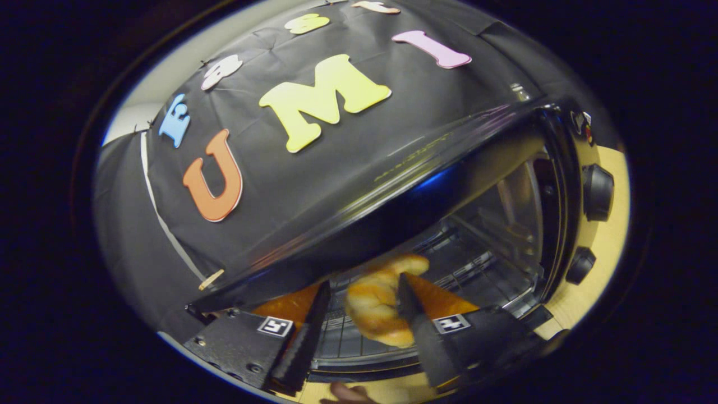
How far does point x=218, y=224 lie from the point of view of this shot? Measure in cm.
45.3 cm.

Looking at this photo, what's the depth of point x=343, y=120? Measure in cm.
Point x=343, y=120 sits about 43.1 cm away.

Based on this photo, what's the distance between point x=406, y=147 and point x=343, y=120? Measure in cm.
Somewhere around 18.7 cm.

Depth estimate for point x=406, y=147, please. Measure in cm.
The camera is 42.5 cm from point x=406, y=147.

